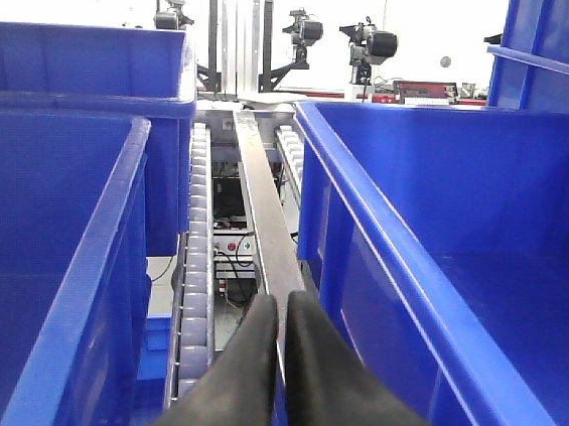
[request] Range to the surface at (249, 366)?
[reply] I'd estimate 8.3 cm.
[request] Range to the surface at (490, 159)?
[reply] I'd estimate 53.2 cm.
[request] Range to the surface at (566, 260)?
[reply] I'd estimate 57.7 cm.
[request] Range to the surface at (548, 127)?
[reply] I'd estimate 52.5 cm.
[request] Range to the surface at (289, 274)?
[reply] I'd estimate 49.1 cm.
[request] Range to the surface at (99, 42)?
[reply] I'd estimate 80.8 cm.
